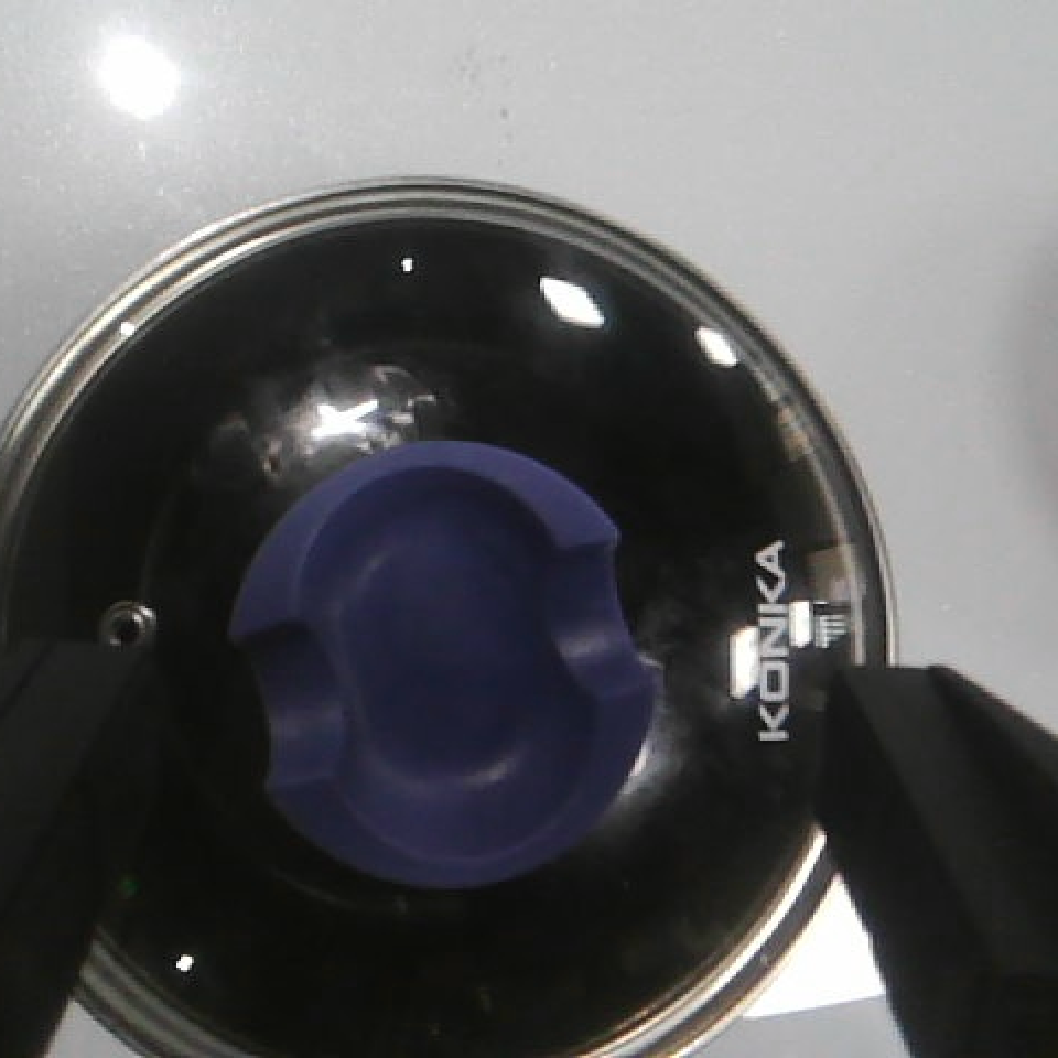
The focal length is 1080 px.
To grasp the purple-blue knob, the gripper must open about 2 inches.
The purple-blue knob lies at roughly 6 inches from the camera.
